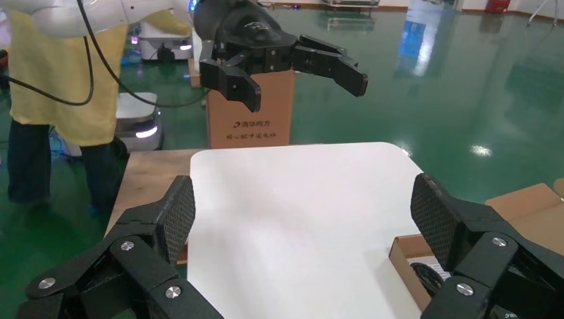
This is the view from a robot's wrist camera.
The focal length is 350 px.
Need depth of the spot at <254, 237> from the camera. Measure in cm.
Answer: Maybe 68.3 cm.
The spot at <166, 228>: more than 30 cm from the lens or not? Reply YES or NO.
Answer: NO.
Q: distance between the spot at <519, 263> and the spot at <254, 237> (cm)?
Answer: My estimate is 61.0 cm.
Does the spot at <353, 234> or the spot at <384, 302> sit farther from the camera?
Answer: The spot at <353, 234> is deeper.
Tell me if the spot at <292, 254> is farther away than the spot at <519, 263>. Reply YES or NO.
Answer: YES.
